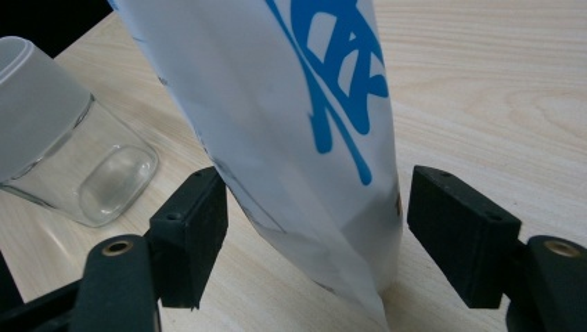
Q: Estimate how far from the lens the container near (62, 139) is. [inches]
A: 6.6 inches
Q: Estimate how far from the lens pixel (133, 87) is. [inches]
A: 12.5 inches
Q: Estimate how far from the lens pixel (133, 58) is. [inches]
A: 14.2 inches
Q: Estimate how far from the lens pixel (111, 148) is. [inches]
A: 7.6 inches
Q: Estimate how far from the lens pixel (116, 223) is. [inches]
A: 8.3 inches
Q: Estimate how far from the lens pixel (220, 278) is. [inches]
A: 6.3 inches
